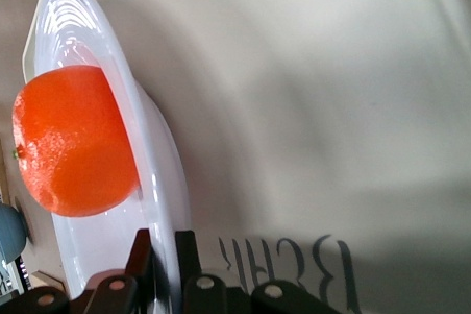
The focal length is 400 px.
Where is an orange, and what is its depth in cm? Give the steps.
Pixel: (78, 169)
Edge pixels: (47, 73), (93, 214)
Size in pixels = sqrt((93 - 47)**2 + (214 - 73)**2) = 148 px
Physical size ~ 6.7 cm
Distance = focal length * physical size / size in pixels = 400 * 6.7 / 148 = 18.1 cm
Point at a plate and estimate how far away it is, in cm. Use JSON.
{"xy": [73, 29], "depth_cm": 21.0}
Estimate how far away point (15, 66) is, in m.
0.535
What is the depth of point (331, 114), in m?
0.116
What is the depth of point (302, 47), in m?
0.118
